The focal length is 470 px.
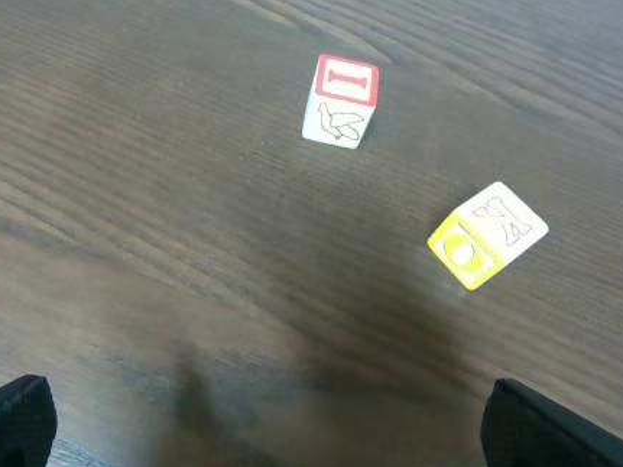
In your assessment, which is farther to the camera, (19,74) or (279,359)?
(19,74)

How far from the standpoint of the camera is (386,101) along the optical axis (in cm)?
26.8

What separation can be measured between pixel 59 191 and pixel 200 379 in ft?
0.345

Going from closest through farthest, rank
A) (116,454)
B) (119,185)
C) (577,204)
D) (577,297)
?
(116,454) → (119,185) → (577,297) → (577,204)

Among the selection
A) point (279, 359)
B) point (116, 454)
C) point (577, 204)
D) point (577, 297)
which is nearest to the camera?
point (116, 454)

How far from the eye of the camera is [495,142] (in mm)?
268

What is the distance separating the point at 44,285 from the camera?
0.583 feet

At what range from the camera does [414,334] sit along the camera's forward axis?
20.1 centimetres

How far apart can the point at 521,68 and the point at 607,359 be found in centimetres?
18.2

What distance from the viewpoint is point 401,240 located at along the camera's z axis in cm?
22.3

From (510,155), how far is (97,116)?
0.218 metres

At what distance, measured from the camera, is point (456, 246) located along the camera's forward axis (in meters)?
0.210

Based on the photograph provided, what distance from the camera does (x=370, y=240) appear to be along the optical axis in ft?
0.722

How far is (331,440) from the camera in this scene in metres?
0.173

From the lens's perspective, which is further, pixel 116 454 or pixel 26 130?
pixel 26 130

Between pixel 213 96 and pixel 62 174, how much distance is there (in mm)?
87

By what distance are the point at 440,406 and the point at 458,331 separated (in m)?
0.034

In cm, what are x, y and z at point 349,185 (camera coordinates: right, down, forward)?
(1.8, -2.3, 23.3)

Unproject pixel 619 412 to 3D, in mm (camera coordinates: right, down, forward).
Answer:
(125, 73, 203)

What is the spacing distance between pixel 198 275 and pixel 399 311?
8.7cm

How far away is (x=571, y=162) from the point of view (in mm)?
272

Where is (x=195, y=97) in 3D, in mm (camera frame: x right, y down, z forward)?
(-61, -71, 242)

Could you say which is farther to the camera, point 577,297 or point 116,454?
point 577,297
